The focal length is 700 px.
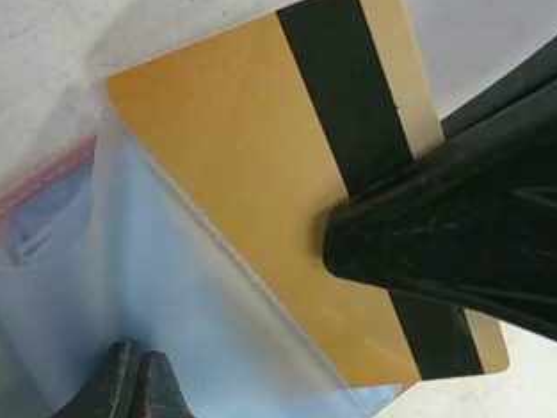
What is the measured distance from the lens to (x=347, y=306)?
0.467ft

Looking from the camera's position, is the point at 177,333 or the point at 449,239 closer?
the point at 449,239

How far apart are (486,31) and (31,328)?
140 mm

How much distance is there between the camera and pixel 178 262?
0.149 meters

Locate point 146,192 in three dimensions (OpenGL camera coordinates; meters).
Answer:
(-0.027, 0.003, -0.143)

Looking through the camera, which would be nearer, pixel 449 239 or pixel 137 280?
pixel 449 239

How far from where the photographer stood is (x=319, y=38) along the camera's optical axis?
117 mm

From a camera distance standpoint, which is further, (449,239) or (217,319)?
(217,319)

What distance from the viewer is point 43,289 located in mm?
135

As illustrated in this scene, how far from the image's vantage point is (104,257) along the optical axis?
0.461 ft

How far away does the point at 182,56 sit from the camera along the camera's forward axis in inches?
4.79

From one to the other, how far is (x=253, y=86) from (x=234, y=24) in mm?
38

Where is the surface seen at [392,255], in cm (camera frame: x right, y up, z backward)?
(1.9, -0.8, -12.7)

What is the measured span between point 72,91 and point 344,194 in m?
0.056

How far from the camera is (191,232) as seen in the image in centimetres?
14.9

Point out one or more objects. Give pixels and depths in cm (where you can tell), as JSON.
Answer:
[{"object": "pale blue clear sleeve", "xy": [184, 296]}, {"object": "gold card", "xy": [282, 153], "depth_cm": 12.8}]

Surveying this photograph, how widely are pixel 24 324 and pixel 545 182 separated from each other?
96 mm

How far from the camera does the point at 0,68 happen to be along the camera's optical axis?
127 mm
